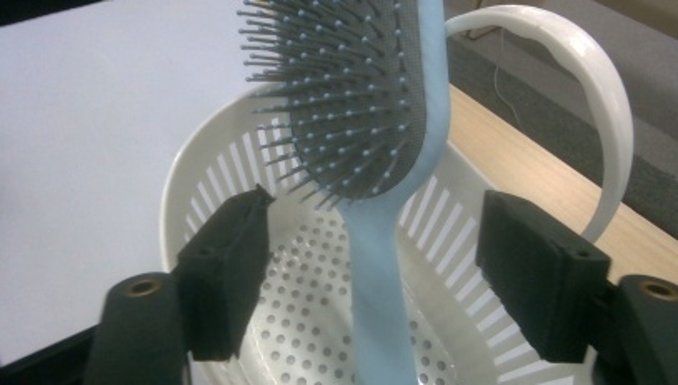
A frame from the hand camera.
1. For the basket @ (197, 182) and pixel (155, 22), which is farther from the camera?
pixel (155, 22)
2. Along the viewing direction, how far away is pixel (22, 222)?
~22.8 cm
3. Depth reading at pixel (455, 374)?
~18.9 cm
